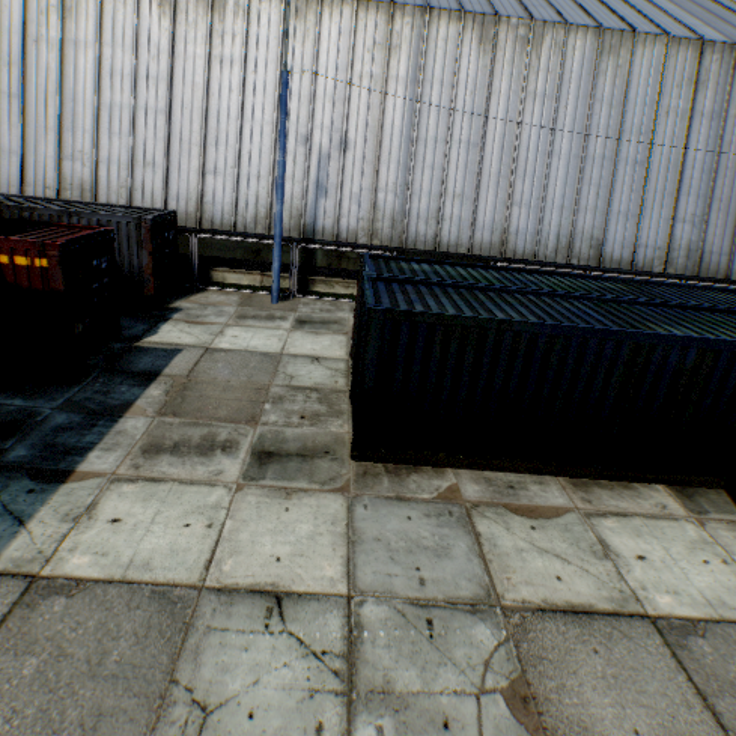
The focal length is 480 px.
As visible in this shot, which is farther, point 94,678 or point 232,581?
point 232,581

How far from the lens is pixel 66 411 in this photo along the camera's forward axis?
955 cm

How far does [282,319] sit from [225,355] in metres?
3.67

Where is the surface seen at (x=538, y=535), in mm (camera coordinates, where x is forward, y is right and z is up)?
(7940, 2678, -2622)

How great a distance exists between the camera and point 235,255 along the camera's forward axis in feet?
66.3

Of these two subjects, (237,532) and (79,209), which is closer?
(237,532)

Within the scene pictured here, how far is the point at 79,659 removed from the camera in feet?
17.2

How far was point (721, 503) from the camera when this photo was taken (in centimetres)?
935

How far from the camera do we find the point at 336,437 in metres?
9.86

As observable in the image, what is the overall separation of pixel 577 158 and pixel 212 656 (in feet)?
71.5

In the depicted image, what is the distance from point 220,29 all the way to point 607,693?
75.6 ft

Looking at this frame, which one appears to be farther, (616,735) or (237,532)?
(237,532)

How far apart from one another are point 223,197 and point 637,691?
19715mm

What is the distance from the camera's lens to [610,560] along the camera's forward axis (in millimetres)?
7619

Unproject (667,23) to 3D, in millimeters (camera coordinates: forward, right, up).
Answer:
(20966, 13310, 15407)

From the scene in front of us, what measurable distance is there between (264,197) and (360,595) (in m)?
17.2

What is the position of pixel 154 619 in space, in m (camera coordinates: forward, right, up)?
(5.78, -2.53, -2.93)

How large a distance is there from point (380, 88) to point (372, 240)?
20.2 ft

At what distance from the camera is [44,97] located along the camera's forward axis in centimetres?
1834

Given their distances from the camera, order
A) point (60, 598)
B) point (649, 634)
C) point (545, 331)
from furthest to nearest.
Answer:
point (545, 331), point (649, 634), point (60, 598)

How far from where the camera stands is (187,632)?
5.68 metres

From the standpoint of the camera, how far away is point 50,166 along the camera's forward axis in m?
18.9

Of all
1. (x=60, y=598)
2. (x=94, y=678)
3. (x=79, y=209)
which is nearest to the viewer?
(x=94, y=678)
